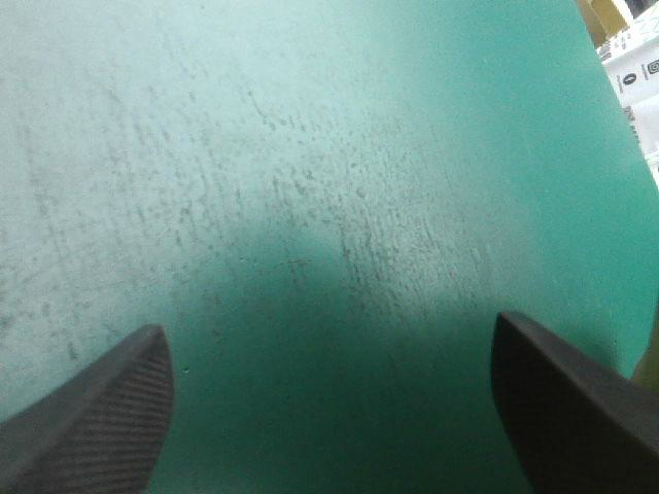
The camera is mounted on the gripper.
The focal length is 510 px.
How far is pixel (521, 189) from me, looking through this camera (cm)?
55.4 cm.
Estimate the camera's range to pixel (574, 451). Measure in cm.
8.6 cm.
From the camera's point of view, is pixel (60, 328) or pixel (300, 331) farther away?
Pixel (300, 331).
